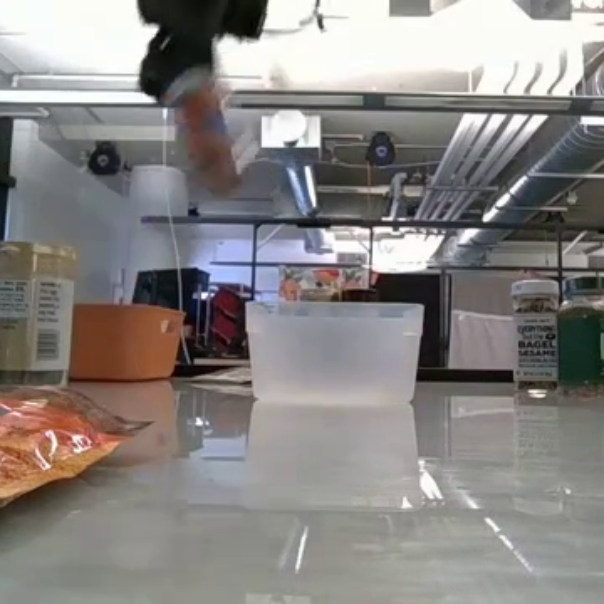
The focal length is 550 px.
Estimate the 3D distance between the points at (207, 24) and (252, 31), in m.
0.105
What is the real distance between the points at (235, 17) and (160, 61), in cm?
8.8
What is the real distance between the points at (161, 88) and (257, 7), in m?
0.118
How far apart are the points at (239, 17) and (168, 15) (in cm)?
6.7
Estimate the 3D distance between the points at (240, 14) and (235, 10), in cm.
0.5
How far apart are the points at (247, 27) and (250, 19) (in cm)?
1.0
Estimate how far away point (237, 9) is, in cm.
49.2
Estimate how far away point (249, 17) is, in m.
0.500
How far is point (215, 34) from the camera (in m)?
0.415
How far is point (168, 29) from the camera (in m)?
0.472
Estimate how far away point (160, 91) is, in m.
0.519
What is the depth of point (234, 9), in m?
0.492
